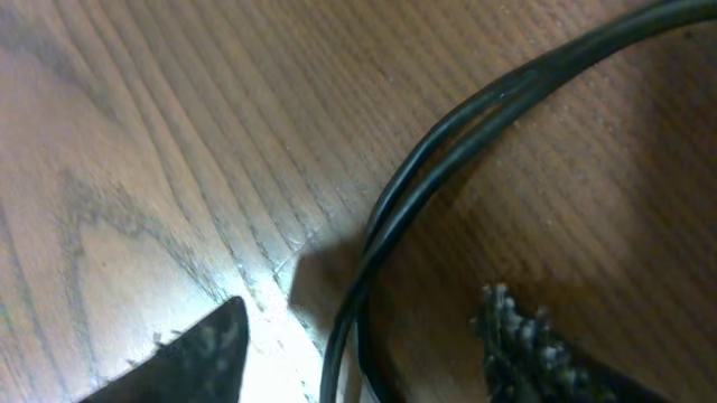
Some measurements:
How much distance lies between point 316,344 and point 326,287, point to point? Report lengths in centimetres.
1.8
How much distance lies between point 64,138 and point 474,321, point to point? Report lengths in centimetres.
15.8
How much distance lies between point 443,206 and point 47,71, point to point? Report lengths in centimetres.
15.6
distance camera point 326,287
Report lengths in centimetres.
11.0
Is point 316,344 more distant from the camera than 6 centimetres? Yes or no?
yes
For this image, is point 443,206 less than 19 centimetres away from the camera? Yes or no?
yes
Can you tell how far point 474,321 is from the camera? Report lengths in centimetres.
10.0
